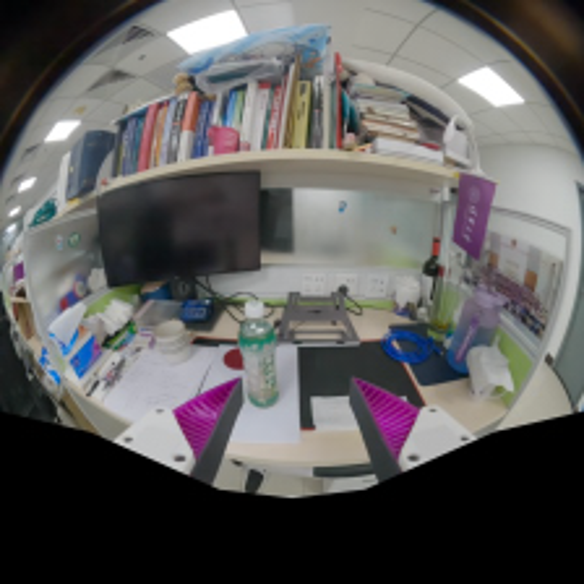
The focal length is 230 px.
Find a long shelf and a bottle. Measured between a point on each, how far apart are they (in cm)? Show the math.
Long shelf: pixel (262, 162), depth ≈ 49.0 cm
Bottle: pixel (259, 358), depth ≈ 35.5 cm
Difference in the image plane ≈ 42.1 cm
Depth difference = 49.0 − 35.5 = 13.5 cm
Straight-line distance = √(difference in the image plane² + depth difference²) = √(42.1² + 13.5²) = 44.2 cm
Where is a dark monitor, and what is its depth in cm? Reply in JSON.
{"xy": [178, 225], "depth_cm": 61.1}
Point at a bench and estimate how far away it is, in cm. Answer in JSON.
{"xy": [329, 447], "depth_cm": 32.1}
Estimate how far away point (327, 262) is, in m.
0.796
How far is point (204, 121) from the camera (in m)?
0.467
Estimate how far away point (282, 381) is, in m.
0.481
